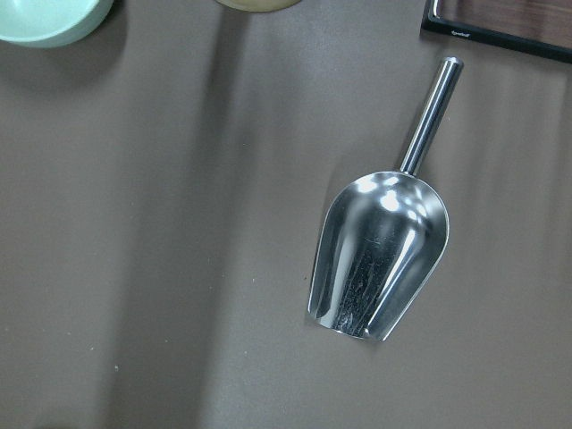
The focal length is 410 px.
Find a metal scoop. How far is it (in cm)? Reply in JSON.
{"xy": [386, 227], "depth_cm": 34.0}
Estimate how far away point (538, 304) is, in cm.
36.9
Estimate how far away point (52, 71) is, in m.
0.364
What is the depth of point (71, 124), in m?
0.364
